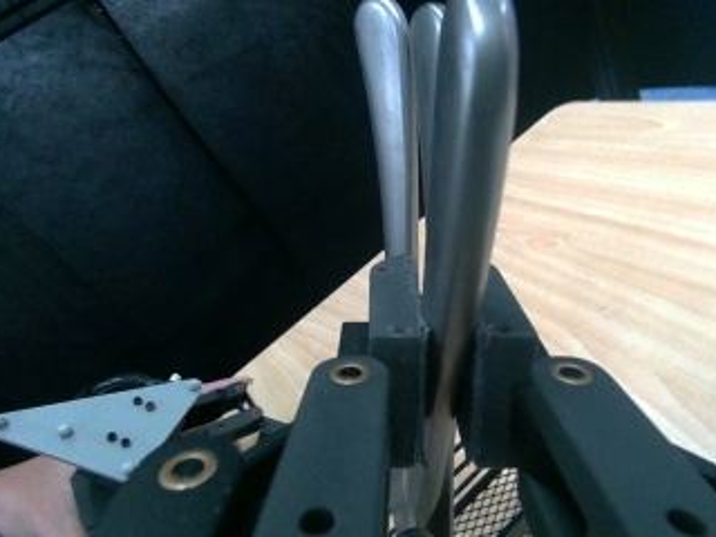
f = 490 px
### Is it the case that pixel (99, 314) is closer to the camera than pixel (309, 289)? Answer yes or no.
yes

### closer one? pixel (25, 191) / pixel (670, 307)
pixel (670, 307)

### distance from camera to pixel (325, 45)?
about 1095 millimetres

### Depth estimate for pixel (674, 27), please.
about 1138 millimetres

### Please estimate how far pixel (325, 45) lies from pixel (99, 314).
about 768 millimetres

